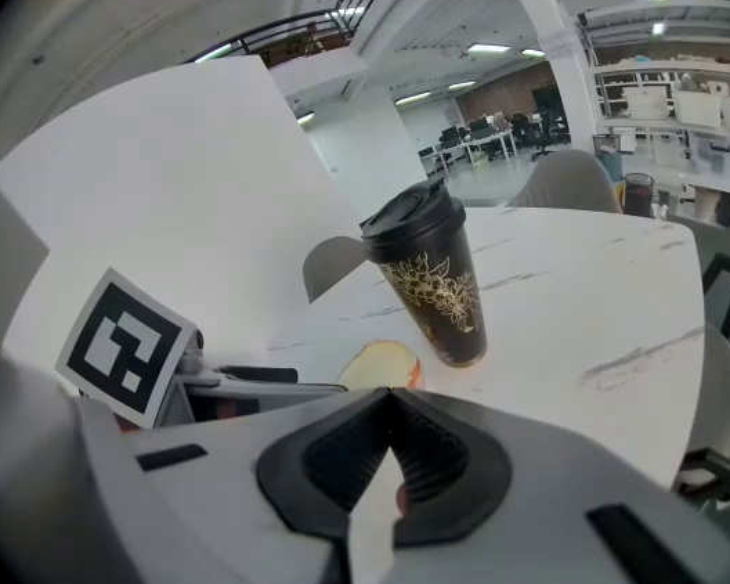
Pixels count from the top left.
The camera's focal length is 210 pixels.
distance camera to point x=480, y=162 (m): 4.275
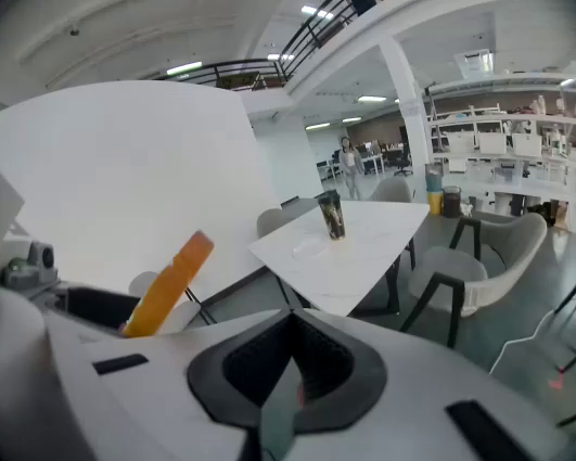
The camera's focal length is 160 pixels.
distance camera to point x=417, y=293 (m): 0.622
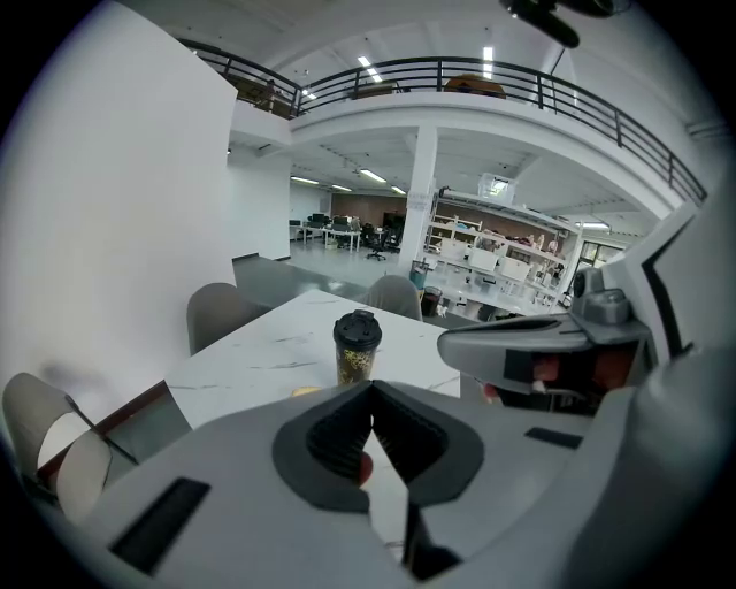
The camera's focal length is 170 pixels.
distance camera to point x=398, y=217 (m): 5.141
